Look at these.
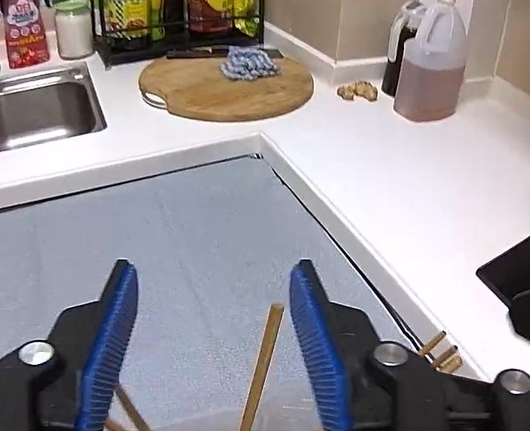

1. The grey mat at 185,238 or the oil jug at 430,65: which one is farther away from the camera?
the oil jug
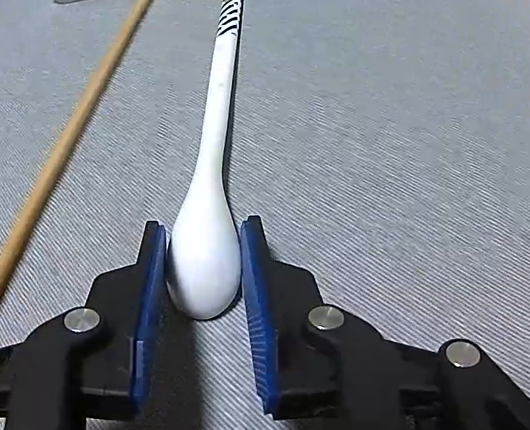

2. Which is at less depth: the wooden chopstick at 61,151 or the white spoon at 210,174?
the white spoon
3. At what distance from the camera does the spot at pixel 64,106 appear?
18.4 centimetres
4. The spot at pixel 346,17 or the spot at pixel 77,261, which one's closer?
the spot at pixel 77,261
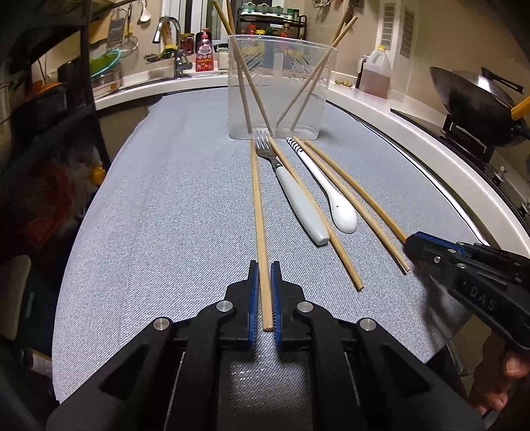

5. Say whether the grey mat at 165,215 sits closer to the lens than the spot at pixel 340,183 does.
yes
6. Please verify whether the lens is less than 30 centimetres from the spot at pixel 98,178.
no
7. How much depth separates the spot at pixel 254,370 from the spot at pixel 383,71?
50.2 centimetres
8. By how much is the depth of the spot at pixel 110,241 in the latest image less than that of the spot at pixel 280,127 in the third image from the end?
59.5 centimetres
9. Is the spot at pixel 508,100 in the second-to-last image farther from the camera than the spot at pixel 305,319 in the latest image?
yes
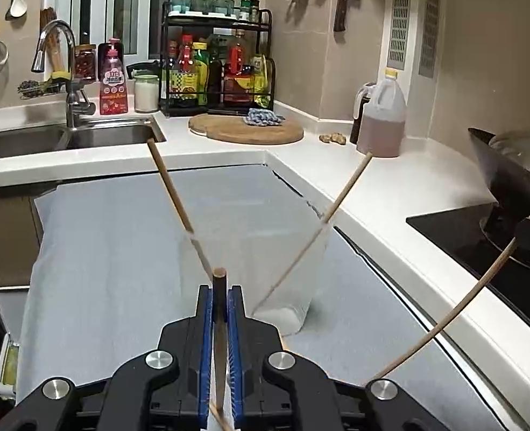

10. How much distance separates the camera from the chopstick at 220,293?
11.5 centimetres
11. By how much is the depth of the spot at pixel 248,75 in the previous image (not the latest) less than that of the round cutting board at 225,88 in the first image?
57.6 centimetres
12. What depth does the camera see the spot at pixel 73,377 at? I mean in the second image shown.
6.7 centimetres
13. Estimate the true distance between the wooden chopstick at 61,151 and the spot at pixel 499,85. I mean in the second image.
17.9 centimetres
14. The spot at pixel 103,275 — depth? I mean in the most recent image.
41.3 centimetres
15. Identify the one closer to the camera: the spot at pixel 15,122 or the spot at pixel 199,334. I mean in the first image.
the spot at pixel 199,334
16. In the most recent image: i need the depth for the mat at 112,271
42.3 centimetres
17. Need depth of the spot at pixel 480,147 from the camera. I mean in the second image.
14.7 centimetres
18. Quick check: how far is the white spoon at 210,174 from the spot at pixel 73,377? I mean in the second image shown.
8.5 centimetres
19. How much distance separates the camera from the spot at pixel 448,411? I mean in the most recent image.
27.8 centimetres
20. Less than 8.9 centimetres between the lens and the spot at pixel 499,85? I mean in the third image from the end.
no
